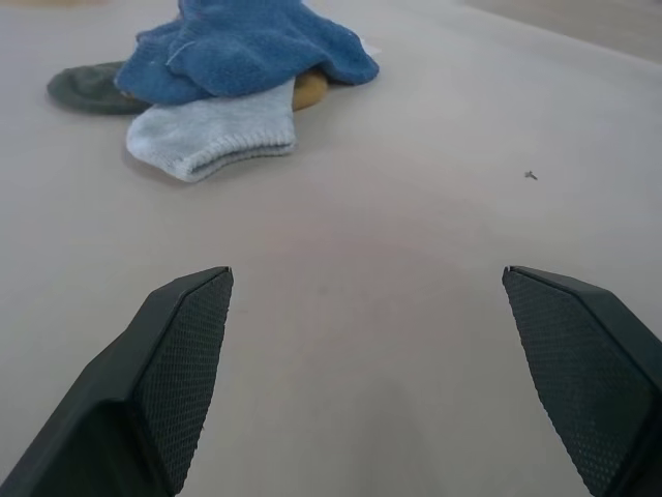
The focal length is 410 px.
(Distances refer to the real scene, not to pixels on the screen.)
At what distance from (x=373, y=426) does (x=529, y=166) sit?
186 mm

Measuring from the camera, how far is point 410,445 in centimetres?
12.2

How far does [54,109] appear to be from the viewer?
0.882 ft

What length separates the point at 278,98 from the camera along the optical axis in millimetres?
257

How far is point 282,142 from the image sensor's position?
0.233 meters

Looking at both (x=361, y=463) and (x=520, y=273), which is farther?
(x=361, y=463)

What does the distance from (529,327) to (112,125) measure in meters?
0.266

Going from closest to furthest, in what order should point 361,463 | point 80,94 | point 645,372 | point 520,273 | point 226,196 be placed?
point 645,372, point 520,273, point 361,463, point 226,196, point 80,94

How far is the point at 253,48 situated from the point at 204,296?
0.748 ft

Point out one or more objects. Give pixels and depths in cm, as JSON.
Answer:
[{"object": "dark green sock", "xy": [89, 89], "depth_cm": 26.4}, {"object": "light grey sock", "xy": [212, 140], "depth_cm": 22.2}]

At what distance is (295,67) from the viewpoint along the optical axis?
0.876 feet

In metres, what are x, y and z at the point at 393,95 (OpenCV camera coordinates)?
(0.049, -0.120, 0.311)

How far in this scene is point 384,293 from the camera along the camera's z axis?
166mm

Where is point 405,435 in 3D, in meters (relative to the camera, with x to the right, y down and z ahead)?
(0.023, 0.057, 0.125)

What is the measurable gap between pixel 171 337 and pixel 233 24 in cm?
27.2

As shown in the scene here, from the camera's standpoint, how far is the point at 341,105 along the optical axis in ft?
0.968

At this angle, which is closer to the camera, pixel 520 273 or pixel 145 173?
pixel 520 273

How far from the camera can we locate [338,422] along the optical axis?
0.126 m
